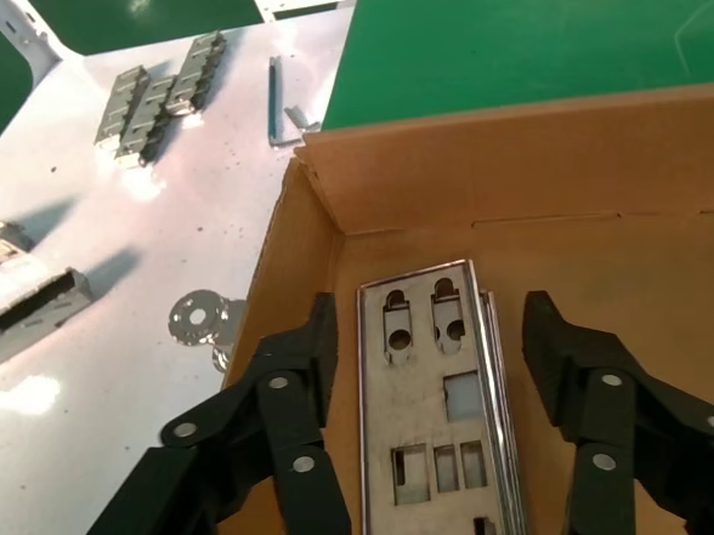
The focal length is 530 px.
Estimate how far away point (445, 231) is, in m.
0.233
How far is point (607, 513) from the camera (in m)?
0.083
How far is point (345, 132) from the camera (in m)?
0.202
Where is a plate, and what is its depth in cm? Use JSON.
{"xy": [436, 397], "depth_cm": 18.4}
